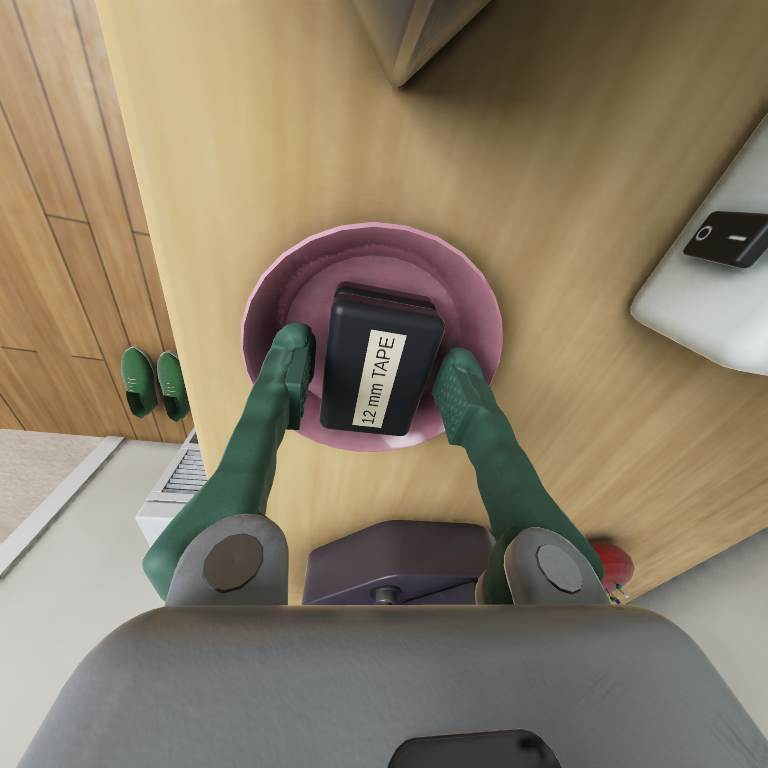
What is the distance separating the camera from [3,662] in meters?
0.68

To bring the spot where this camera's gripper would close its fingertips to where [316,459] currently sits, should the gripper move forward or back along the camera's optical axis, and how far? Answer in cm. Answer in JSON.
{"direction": "forward", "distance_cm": 6.9}

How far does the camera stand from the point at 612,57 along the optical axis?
9.6cm

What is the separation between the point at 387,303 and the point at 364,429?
61 mm

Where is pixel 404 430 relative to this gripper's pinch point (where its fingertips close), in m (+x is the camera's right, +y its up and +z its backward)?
(0.013, -0.032, -0.007)

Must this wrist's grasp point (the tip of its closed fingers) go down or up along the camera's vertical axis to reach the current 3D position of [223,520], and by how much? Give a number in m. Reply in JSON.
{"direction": "down", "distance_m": 0.035}

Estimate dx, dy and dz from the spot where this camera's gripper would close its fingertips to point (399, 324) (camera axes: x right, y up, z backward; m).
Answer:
(0.009, 0.014, 0.027)

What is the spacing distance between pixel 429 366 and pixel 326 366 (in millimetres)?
43

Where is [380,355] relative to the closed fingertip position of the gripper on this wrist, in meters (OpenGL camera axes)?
(0.001, 0.003, 0.020)

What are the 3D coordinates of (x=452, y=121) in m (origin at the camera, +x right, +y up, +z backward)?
(0.025, 0.094, -0.103)

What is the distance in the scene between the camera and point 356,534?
0.862 ft

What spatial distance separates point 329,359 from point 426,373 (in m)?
0.04

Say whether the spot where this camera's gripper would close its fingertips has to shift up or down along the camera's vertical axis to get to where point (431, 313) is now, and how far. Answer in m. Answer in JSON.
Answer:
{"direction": "up", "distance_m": 0.019}

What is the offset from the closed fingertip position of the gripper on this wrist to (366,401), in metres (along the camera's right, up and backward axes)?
(-0.005, -0.017, 0.007)

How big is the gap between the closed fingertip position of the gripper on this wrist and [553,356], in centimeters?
10.5

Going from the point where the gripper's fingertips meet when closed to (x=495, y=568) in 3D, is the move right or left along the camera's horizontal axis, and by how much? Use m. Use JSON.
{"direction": "right", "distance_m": 0.029}

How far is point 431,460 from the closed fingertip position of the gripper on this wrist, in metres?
0.11

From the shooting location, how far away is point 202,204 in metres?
0.11

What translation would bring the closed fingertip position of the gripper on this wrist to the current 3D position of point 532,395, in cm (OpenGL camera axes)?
(9.7, -1.6, -4.6)

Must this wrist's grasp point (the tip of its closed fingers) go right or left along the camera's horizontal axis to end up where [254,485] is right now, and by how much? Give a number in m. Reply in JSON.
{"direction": "left", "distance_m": 0.027}
